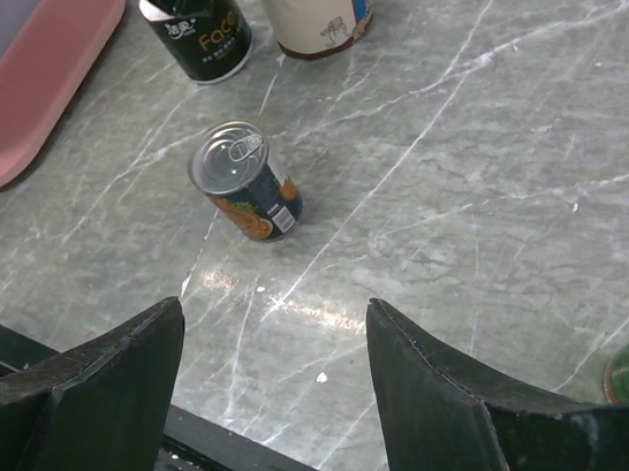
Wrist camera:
[request] Pulling a blind down over this picture from the top, which disappears first: the cream-wrapped roll or the green bottle located at (627,372)?
[reply] the cream-wrapped roll
[request] To put a marker next to the cream-wrapped roll on the side nearest the green bottle located at (627,372), should it go on the left or right of the cream-wrapped roll in the photo?
[reply] right
[request] A crop window is centered on the green bottle located at (627,372). To re-center it on the cream-wrapped roll, which way should it slide, right or left?
[reply] left
[request] If depth keying removed only the more distant of the cream-wrapped roll and the green bottle located at (627,372), would the green bottle located at (627,372) stay in the picture?
[reply] yes
[request] Suppose a person claims the green bottle located at (627,372) is closer to the lens than the cream-wrapped roll. Is that person wrong or right?
[reply] right
